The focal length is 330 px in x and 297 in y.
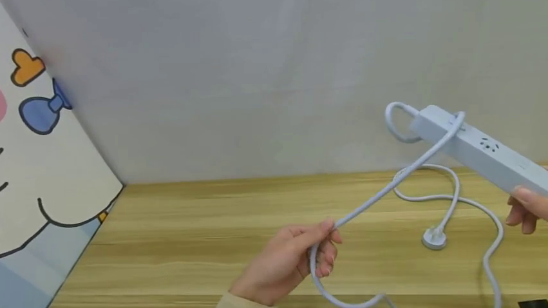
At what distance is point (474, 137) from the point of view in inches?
13.00

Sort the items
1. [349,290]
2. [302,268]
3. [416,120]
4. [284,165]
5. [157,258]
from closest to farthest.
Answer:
1. [416,120]
2. [302,268]
3. [349,290]
4. [157,258]
5. [284,165]

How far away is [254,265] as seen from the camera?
387mm

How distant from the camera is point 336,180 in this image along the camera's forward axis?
696mm

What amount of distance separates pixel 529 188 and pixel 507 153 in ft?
0.147

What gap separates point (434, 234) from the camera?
0.557m

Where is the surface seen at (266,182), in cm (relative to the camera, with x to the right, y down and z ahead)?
(-1.6, 6.9, 73.2)

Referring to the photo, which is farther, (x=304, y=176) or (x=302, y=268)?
(x=304, y=176)

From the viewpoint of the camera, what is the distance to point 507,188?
0.308m

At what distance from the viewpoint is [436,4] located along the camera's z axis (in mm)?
527

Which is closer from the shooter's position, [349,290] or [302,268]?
[302,268]

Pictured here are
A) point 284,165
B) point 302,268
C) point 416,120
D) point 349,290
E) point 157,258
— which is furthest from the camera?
point 284,165

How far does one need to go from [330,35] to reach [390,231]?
0.408m

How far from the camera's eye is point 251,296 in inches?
15.06

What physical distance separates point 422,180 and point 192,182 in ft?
1.659

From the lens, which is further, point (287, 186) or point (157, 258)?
point (287, 186)

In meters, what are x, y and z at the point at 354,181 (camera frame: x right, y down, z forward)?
(0.170, 0.063, 0.690)

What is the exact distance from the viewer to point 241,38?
23.33 inches

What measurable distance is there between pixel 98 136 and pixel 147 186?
163 mm

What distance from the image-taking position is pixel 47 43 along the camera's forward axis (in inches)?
25.00

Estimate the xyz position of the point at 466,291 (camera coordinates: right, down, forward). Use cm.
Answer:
(28.9, 22.7, 49.8)

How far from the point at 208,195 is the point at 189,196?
0.045 meters

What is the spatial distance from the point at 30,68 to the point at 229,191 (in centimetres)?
44.8
